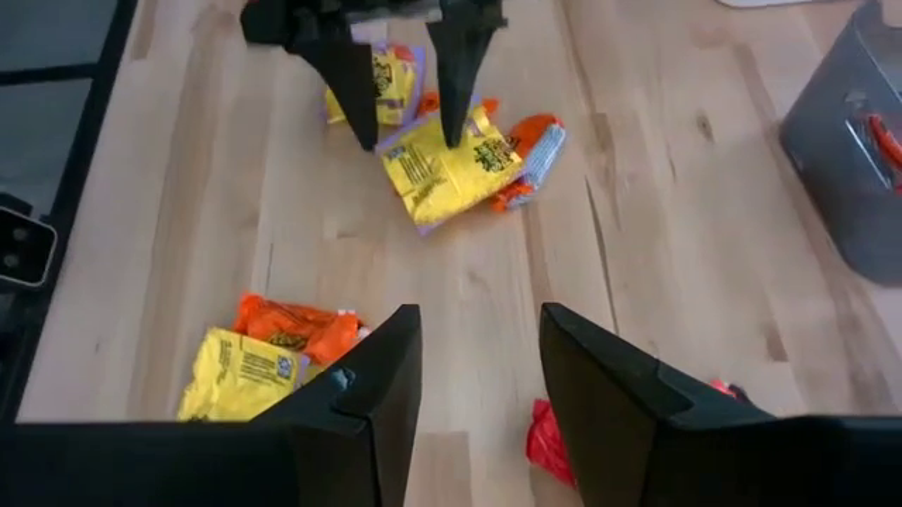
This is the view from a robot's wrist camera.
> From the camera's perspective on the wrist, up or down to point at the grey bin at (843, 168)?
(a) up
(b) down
(a) up
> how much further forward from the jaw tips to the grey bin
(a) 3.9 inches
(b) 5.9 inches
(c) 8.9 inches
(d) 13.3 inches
(b) 5.9 inches
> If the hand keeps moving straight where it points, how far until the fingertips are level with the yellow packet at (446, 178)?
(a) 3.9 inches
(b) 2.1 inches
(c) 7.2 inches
(c) 7.2 inches
